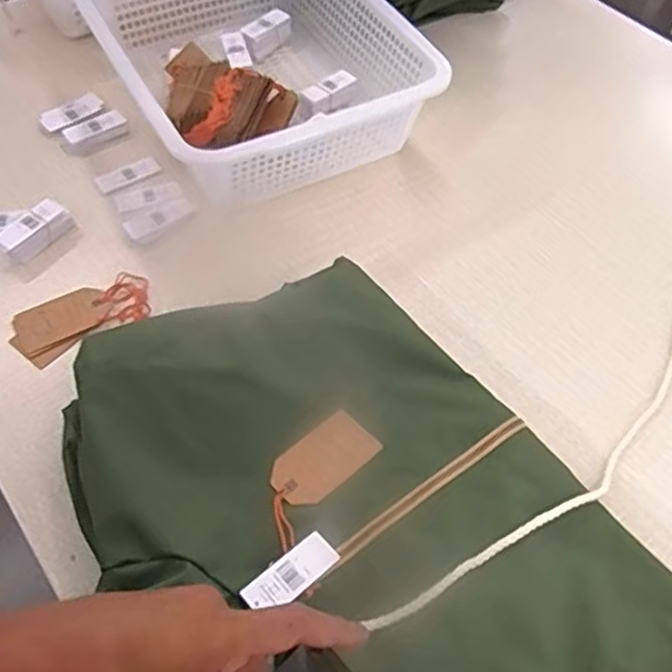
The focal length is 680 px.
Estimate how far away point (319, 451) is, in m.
0.618
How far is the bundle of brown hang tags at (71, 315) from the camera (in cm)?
76.2
